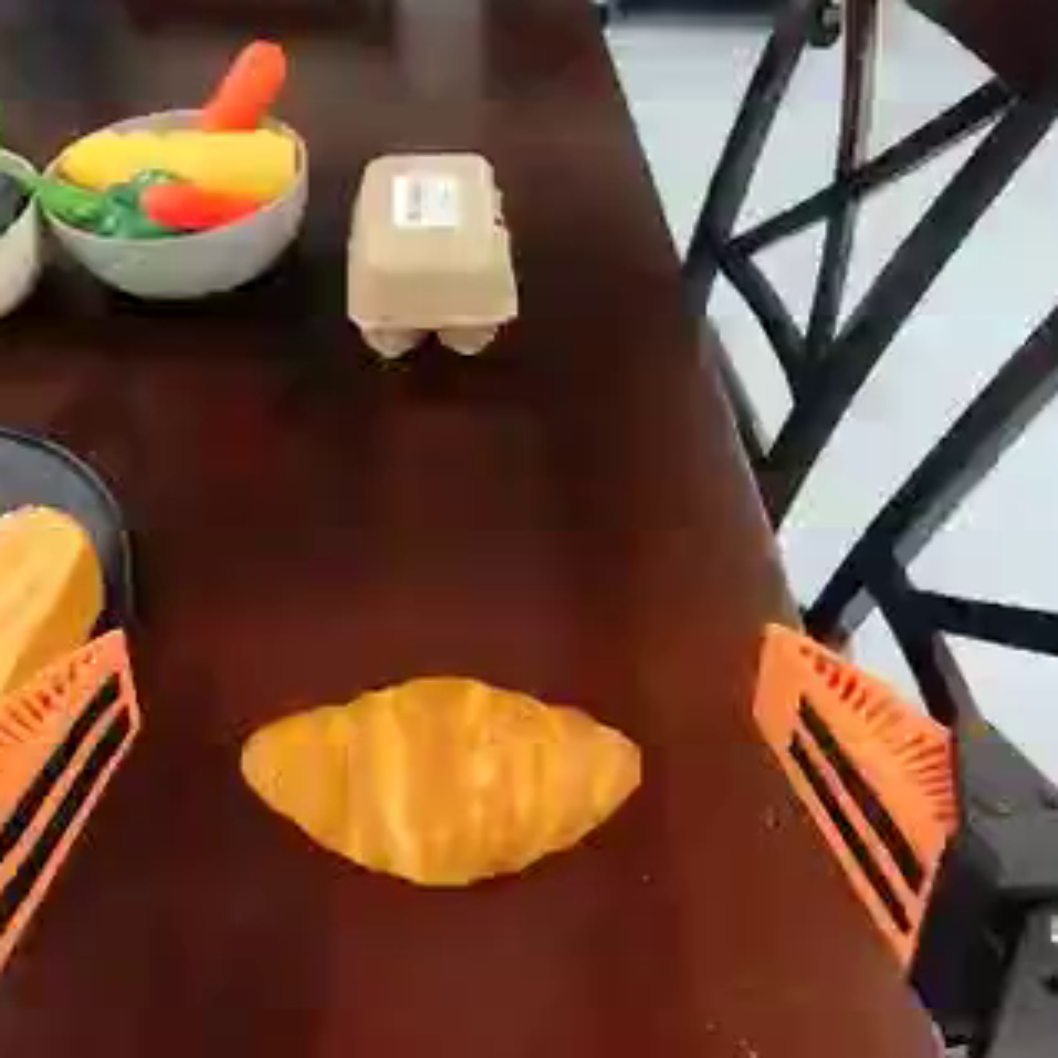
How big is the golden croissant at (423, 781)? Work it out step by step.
Real size ≈ 14.2 cm
Endpoints: (247, 781), (638, 781)
Apparent size = 638 - 247 = 391 px
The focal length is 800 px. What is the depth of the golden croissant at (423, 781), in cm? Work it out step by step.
Distance from the camera = focal length × real size / apparent size = 800 × 14.2 / 391 = 29.1 cm
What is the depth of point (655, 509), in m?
0.403
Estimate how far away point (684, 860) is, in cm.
29.1
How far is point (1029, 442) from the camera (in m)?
1.395
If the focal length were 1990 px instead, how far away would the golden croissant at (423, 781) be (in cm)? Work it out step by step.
Distance from the camera = focal length × real size / apparent size = 1990 × 14.2 / 391 = 72.3 cm
